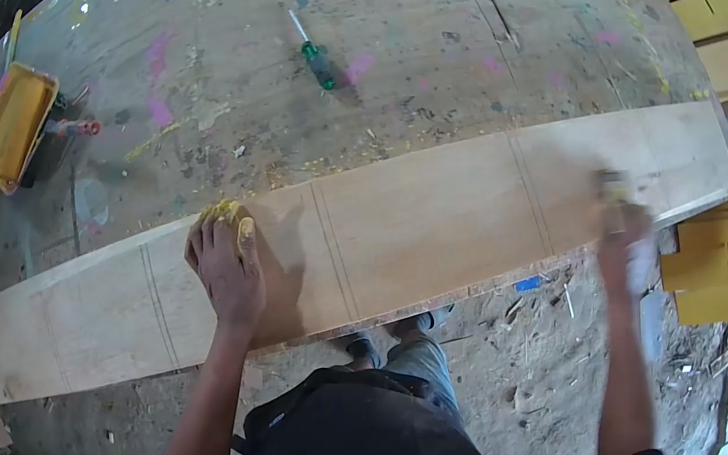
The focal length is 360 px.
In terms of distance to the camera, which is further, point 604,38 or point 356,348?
point 356,348

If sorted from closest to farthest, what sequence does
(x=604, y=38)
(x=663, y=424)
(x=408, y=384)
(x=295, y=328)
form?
(x=295, y=328), (x=408, y=384), (x=604, y=38), (x=663, y=424)

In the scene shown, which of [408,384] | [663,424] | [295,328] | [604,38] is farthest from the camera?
[663,424]

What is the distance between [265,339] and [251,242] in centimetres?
13.9

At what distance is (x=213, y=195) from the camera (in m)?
0.574

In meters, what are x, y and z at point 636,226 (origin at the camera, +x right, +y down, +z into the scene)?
(0.388, -0.008, 0.413)

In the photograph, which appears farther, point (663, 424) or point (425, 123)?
point (663, 424)

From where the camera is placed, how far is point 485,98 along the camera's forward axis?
0.590m

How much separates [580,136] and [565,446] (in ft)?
4.961

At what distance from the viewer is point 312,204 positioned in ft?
1.609

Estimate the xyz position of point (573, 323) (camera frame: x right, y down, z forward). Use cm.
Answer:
(91.7, 41.6, 136.1)

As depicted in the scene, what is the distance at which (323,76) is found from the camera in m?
0.570

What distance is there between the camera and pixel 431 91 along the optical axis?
1.941 feet

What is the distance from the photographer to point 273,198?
0.499m

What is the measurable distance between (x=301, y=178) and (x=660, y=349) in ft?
6.246

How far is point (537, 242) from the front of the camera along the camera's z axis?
0.473 m

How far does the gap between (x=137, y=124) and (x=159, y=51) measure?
0.164m

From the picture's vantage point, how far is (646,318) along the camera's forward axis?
4.359 feet

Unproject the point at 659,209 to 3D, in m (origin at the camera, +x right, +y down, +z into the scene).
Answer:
(0.512, -0.042, 0.478)

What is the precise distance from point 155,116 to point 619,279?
0.836 metres

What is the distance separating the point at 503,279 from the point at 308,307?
12.38 inches

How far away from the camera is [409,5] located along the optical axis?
611 mm

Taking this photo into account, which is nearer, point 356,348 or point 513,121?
point 513,121
